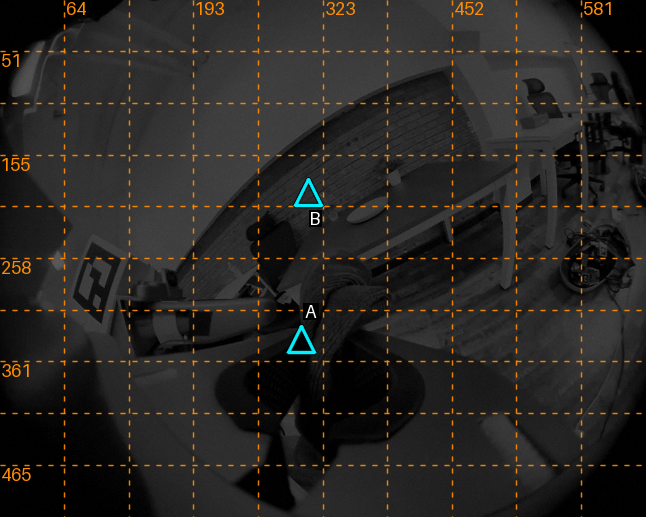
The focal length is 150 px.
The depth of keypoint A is 7.5 centimeters.
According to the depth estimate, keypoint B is 122.3 centimeters from the camera.
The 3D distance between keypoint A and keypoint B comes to 128.3 centimeters.
